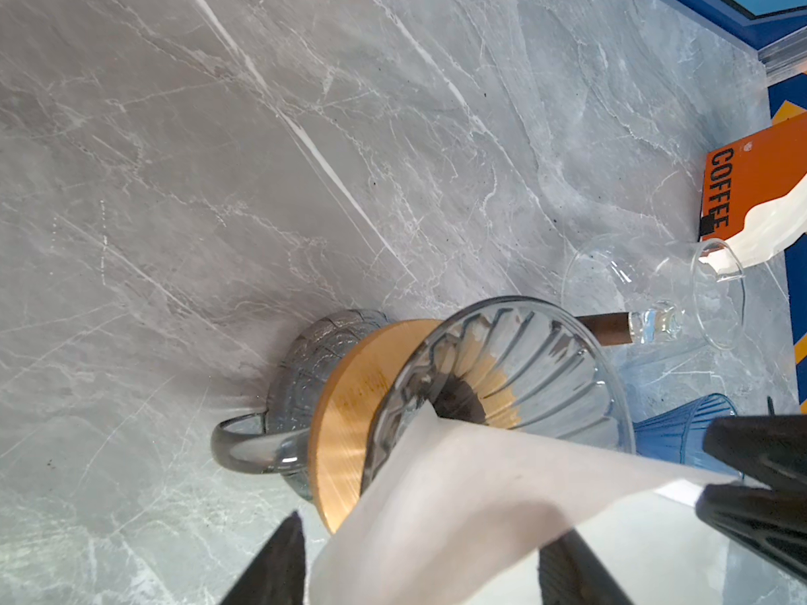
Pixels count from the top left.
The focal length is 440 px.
### How far does the camera sit from the brown handle, in mm?
301 mm

### How far sideways must you move the gripper to be aligned with the brown handle, in mm?
129 mm to the right

